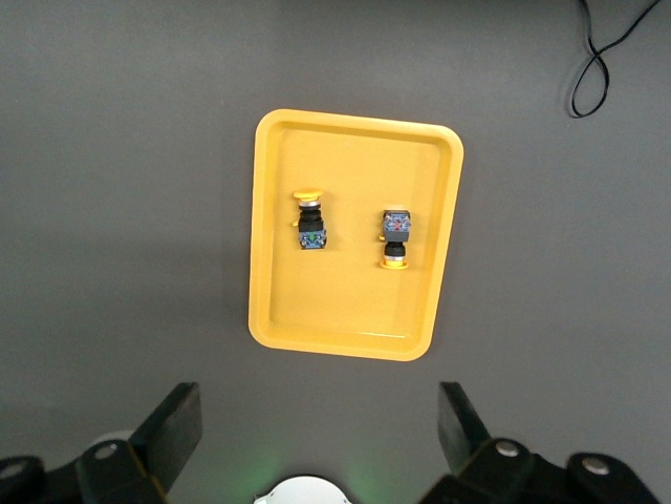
Question: Estimate the distance between the camera and the tray at (x=274, y=294). (Unit: cm) Return JSON.
Answer: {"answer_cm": 60.3}

Question: Tell me if pixel (x=521, y=455) is beyond 4 cm from the camera. Return JSON.
Answer: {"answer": true}

Question: From this vantage point, how far off is pixel (x=178, y=362), in cm? Return JSON.
Answer: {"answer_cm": 64.1}

Question: What distance is pixel (x=622, y=369) from the camera at, in cm? Return JSON.
Answer: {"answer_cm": 61.8}

Question: Estimate the camera's range to pixel (x=534, y=336). (Unit: cm) Return JSON.
Answer: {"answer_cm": 60.8}

Question: Depth to pixel (x=463, y=224), please. (Unit: cm) Return JSON.
Answer: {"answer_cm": 56.5}

Question: Find the depth of pixel (x=311, y=354). (Unit: cm) Return JSON.
Answer: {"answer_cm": 62.9}

